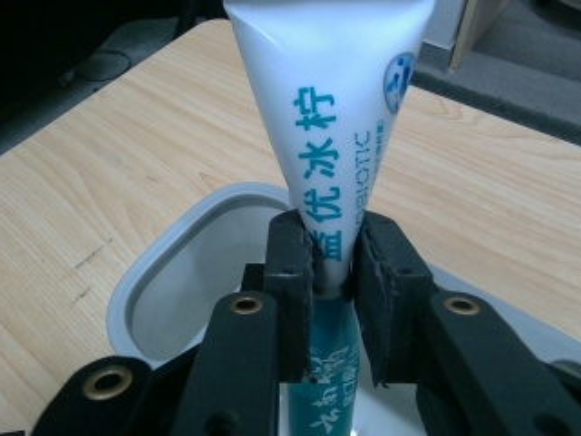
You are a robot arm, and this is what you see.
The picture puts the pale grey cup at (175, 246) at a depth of 138 millimetres.
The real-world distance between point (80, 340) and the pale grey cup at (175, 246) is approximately 142 millimetres.
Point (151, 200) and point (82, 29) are 1334 millimetres apart.
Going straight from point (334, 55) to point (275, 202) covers 86 millimetres.
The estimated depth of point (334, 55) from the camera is 65 millimetres.
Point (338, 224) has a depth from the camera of 86 millimetres.
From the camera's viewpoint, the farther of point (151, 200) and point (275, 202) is point (151, 200).
